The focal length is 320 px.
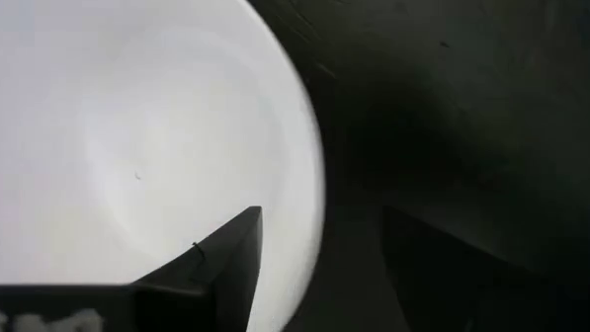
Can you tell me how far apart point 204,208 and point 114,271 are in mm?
59

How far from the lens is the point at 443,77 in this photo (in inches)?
5.05

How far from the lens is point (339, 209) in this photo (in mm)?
153

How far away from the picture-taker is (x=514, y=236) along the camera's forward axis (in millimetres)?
135

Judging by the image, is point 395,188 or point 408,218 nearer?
point 408,218

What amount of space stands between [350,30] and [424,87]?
1.52 inches

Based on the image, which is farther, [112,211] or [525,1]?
[112,211]

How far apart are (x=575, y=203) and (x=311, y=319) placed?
13.1cm

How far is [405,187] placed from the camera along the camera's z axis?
14.2cm

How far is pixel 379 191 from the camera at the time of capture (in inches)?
5.75

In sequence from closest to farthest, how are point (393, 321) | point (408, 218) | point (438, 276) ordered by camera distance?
point (438, 276) < point (408, 218) < point (393, 321)

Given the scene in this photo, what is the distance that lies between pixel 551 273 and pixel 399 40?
0.116 meters

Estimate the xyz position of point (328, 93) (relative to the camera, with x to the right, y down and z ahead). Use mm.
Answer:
(15, -32, 141)

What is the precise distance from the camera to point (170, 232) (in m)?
0.176

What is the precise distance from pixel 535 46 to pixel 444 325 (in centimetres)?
10.7

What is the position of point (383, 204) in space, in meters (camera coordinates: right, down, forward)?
(0.040, 0.017, 0.147)

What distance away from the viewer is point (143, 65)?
15.5cm

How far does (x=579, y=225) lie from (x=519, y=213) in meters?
0.021

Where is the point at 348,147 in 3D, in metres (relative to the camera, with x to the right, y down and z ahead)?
(0.024, -0.008, 0.145)

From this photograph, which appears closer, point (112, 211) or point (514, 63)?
point (514, 63)

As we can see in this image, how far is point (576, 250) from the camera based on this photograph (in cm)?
13.0

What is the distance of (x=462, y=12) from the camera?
4.77 inches

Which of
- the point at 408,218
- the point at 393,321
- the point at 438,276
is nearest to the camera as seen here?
the point at 438,276
